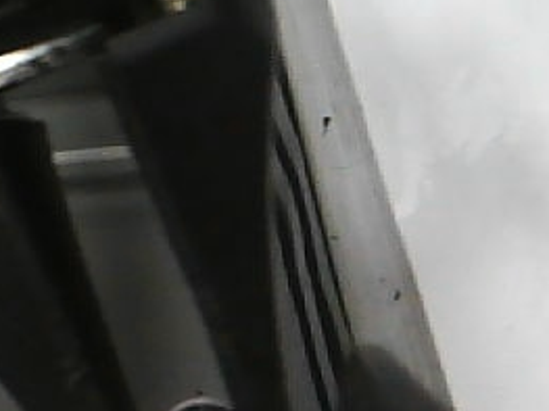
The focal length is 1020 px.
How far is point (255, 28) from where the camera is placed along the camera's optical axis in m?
0.133

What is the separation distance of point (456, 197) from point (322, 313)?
0.049m

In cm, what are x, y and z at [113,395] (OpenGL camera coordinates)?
(-2.2, -2.6, -13.8)

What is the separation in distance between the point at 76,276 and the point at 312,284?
0.170 metres

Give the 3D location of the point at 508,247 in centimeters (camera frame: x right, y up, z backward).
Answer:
(5.8, -1.0, -26.9)

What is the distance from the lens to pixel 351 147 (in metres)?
0.312

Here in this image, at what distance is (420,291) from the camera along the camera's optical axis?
0.923 feet

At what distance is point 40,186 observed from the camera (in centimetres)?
13.3

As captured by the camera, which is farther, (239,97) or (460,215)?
(460,215)

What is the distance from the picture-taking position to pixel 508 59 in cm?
28.7

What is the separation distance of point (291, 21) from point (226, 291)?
217 millimetres

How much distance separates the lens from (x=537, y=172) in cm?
27.0

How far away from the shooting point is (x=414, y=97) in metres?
0.306

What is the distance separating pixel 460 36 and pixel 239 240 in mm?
181

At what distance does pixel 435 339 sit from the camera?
27.3 centimetres

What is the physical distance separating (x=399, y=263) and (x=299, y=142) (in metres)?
0.054

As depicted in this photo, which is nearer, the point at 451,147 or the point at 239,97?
the point at 239,97

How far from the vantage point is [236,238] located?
0.137 metres

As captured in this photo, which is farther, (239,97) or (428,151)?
(428,151)

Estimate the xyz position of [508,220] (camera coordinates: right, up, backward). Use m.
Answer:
(0.058, -0.003, -0.271)

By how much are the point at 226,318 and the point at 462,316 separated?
14.3 cm
